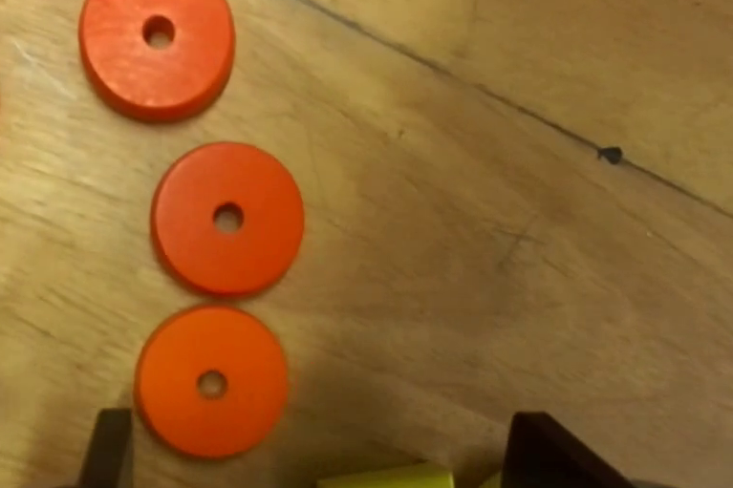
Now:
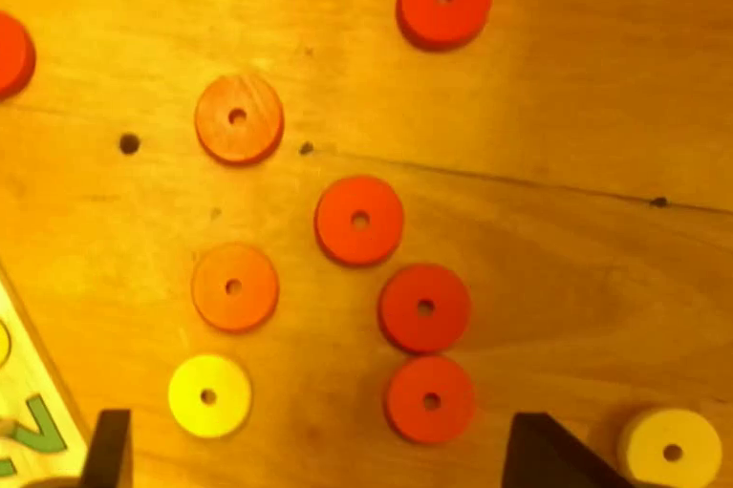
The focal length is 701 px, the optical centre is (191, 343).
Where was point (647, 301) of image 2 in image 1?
[560, 301]
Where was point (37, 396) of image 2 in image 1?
out of view
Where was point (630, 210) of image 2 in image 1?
[569, 154]
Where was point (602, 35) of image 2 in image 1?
out of view
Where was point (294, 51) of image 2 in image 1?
out of view
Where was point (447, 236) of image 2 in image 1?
[295, 113]
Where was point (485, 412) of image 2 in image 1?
[283, 417]
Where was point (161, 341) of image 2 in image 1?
out of view
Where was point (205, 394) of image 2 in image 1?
out of view
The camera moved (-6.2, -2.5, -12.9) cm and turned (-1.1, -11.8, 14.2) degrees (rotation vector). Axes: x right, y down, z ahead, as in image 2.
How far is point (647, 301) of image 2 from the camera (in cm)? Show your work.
Match in image 1: (560, 301)
Lens distortion: small
With the camera's turn undone = (560, 301) rotated by (1.1, 11.8, -14.2) degrees = (742, 158)
Disparity in y = 158 - 301 = -143 px
Pixels from centre = 158 - 343 = -185 px
Depth = (focal length * move down - pixels from centre * move ahead) / disparity = (701 * (-2.5) - (-185) * (-12.9)) / (-143) = (-1752.5 - 2386.5) / (-143) = -4139 / (-143) = 28.9 cm
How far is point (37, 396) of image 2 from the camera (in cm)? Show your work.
Match in image 1: out of view, so can't triangulate
Depth by eye ≈ 30.9 cm
